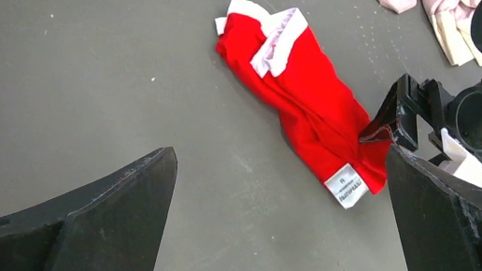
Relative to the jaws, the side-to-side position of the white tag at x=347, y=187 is 69mm to the right.
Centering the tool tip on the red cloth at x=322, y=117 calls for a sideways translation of 45mm to the right.
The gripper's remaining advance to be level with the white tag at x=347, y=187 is 95mm.
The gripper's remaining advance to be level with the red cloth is 153mm.
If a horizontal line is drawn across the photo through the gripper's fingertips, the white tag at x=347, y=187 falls below it.
